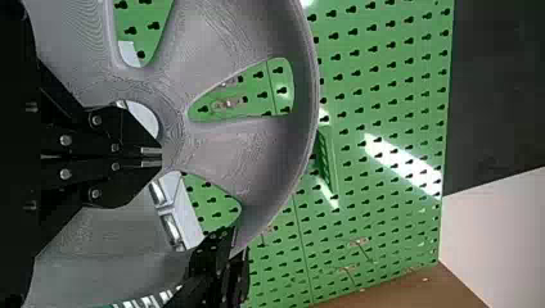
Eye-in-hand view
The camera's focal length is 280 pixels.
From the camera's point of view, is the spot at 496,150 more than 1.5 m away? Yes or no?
no
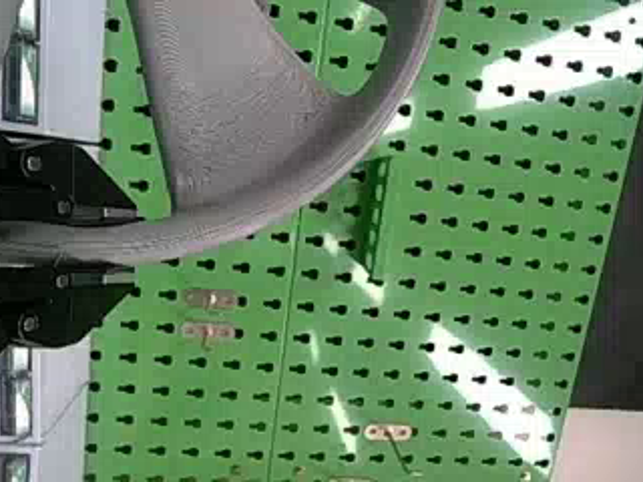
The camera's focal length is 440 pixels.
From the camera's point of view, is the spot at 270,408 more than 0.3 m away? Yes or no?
yes
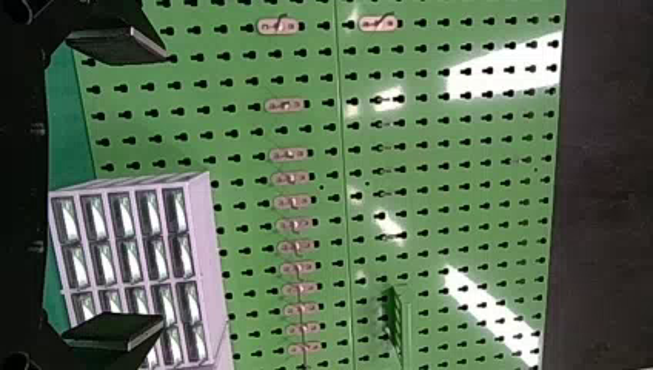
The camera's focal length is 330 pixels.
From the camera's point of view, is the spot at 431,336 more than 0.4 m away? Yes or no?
yes
